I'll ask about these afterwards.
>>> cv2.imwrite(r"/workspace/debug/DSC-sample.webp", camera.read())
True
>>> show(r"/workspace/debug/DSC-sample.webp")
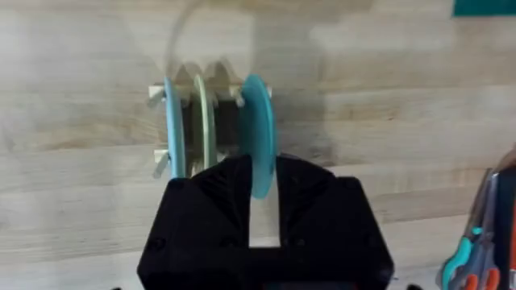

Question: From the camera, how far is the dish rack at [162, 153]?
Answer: 32.2 cm

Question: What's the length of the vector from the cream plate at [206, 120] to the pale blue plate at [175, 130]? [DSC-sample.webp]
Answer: 2.4 cm

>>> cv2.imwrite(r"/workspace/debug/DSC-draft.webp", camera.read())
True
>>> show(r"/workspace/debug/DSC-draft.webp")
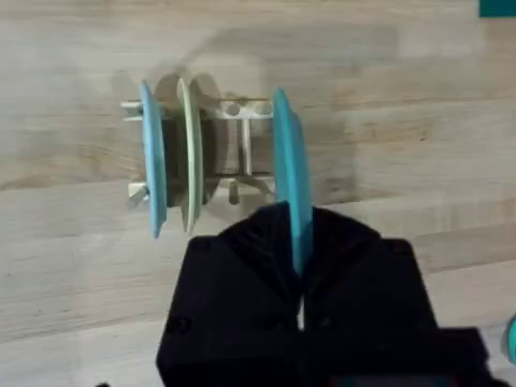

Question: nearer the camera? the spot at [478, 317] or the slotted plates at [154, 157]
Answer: the slotted plates at [154, 157]

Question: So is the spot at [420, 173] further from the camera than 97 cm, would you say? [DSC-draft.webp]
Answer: no

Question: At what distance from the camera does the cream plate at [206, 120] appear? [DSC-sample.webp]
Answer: 23.1 cm

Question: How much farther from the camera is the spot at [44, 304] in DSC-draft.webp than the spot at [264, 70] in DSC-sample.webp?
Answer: 4.9 cm

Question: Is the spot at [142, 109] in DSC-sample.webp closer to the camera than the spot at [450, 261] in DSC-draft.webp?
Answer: yes

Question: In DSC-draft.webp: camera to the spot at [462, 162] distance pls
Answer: 39.5 cm

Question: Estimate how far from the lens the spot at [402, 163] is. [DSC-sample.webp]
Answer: 38.5 cm

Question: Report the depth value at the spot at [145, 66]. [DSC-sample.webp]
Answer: 30.5 cm

